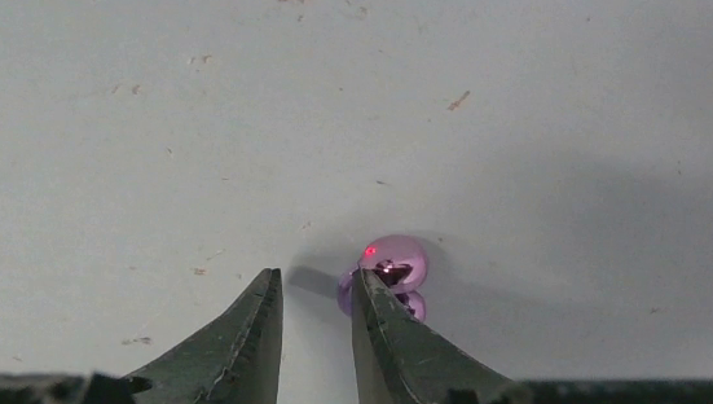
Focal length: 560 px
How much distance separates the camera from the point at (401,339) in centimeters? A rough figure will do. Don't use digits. nine centimetres
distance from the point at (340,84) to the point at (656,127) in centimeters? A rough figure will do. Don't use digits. ten centimetres
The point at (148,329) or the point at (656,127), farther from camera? the point at (656,127)
